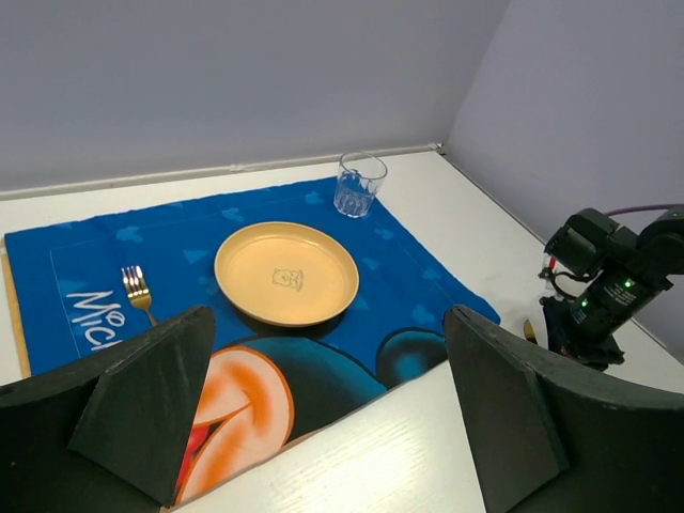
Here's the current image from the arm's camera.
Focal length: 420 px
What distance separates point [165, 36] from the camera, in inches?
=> 22.7 inches
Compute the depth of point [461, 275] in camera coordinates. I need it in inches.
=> 27.5 inches
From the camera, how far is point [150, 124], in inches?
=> 25.7 inches
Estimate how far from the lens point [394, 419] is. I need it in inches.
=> 19.1 inches
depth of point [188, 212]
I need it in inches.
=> 25.3 inches
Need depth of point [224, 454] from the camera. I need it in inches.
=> 16.1 inches
